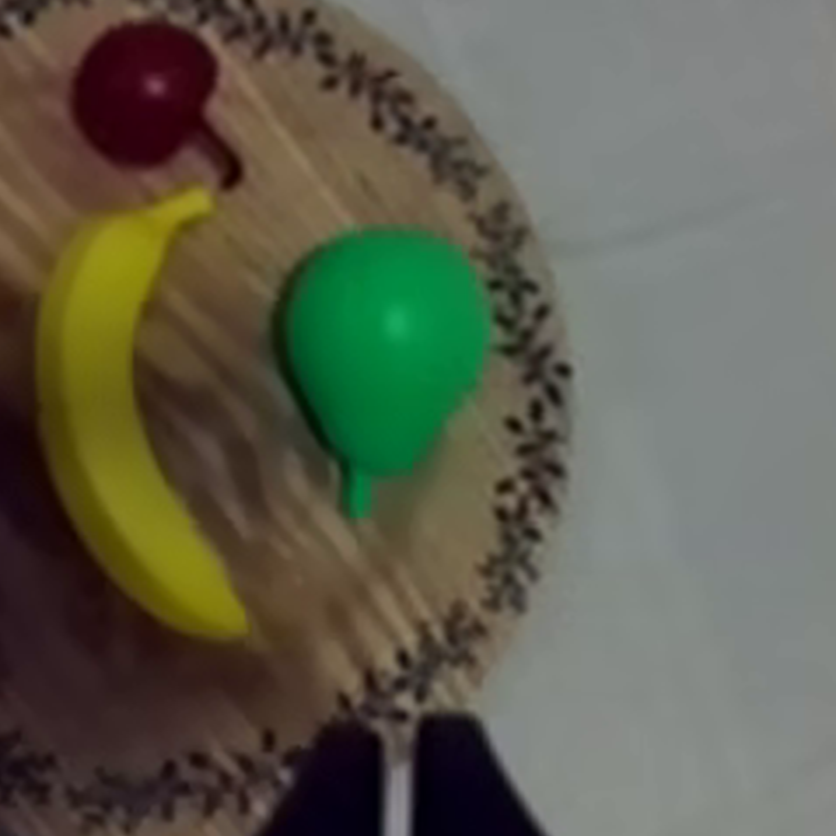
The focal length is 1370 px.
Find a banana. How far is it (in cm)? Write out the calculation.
Location: (120, 414)
Edge pixels: (117, 210), (151, 615)
Size in the image = √((151 − 117)² + (615 − 210)²) = 406 px
Actual size ≈ 12.5 cm
Depth = focal length × actual size / size in the image = 1370 × 12.5 / 406 = 42.2 cm
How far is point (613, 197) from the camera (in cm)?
50.6
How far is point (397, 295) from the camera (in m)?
0.405
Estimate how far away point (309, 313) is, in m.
0.412
